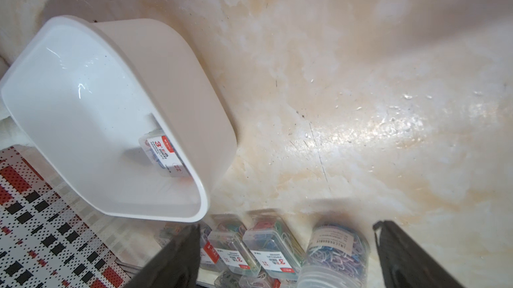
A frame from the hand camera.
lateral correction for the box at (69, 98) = left
